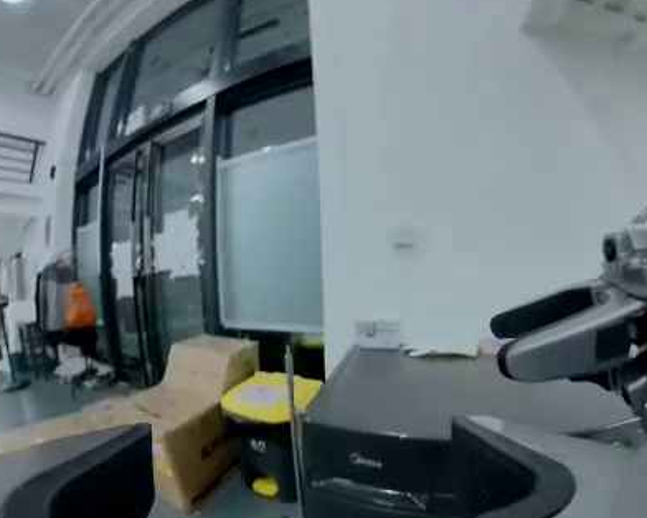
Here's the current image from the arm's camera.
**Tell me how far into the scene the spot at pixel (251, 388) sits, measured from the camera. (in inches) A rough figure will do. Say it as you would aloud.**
Forty-one inches

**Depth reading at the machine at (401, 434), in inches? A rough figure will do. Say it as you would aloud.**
Eleven inches

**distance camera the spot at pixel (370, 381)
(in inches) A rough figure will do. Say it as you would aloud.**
Eighteen inches

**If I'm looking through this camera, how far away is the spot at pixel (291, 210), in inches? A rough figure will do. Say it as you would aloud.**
Sixty-three inches

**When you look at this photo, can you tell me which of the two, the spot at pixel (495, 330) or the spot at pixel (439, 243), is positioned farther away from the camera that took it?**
The spot at pixel (439, 243)

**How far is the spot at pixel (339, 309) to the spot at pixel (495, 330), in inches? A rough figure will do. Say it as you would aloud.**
Thirty-seven inches

